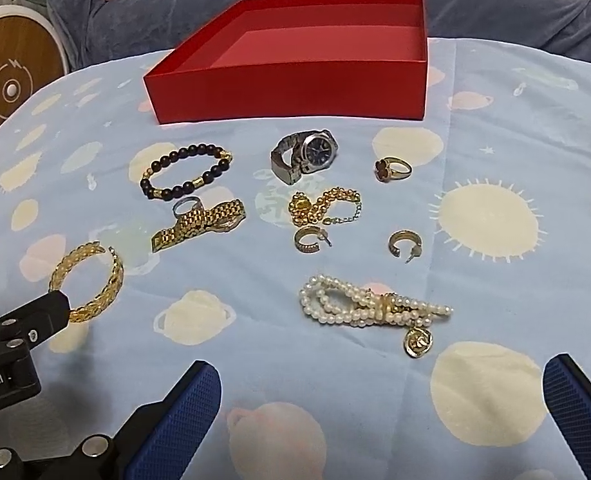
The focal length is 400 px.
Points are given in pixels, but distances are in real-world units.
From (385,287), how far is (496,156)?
136mm

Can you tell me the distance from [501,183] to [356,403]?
0.548ft

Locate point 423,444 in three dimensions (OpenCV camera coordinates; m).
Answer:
(0.048, 0.083, 0.137)

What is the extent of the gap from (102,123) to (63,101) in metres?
0.167

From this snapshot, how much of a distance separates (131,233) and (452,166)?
21.9cm

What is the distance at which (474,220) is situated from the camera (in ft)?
0.692

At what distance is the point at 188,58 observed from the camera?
37.6 centimetres

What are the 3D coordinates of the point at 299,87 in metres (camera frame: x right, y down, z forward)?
(0.000, -0.118, 0.295)

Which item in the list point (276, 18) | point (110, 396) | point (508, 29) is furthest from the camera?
point (508, 29)

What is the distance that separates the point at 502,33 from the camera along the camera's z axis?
2.259ft

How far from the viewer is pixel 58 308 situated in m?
0.167

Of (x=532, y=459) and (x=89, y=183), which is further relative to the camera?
(x=89, y=183)

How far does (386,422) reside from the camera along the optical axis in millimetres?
147

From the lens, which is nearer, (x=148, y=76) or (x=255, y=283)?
(x=255, y=283)

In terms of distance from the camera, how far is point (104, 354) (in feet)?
0.633

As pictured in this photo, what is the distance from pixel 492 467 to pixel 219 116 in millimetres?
320

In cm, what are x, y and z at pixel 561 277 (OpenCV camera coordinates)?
(13.8, 2.0, 17.3)

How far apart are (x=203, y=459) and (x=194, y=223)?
0.445ft

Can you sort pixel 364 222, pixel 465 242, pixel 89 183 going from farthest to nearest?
pixel 89 183 > pixel 364 222 > pixel 465 242

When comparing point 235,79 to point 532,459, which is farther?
point 235,79

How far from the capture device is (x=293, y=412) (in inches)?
6.21

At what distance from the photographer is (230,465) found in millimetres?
146

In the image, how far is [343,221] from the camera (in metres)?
0.228
